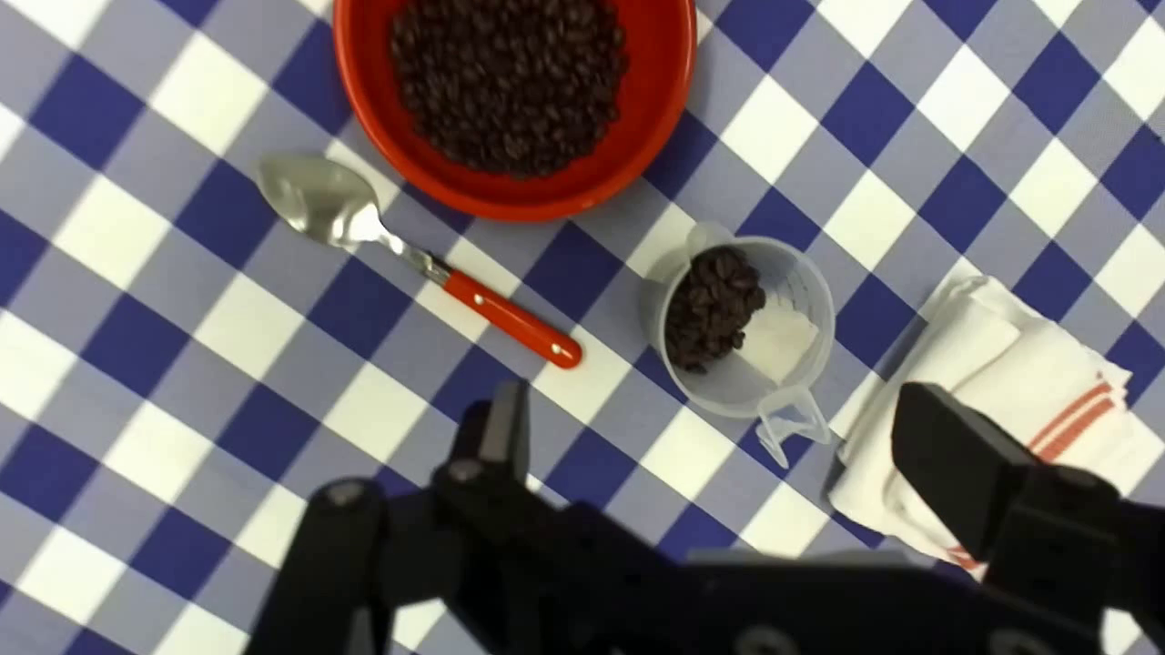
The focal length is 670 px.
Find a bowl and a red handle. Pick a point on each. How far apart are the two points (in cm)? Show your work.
Bowl: pixel (495, 196), depth: about 32.4 cm
Red handle: pixel (535, 335), depth: about 36.9 cm
Difference across the image: about 7.0 cm
Depth difference = 36.9 - 32.4 = 4.5 cm
Straight-line distance = sqrt(difference across the image^2 + depth difference^2) = sqrt(7.0^2 + 4.5^2) = 8.3 cm
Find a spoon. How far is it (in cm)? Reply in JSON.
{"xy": [317, 192], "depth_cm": 34.8}
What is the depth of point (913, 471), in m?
0.15
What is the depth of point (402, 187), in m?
0.36
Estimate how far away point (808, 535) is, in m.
0.43
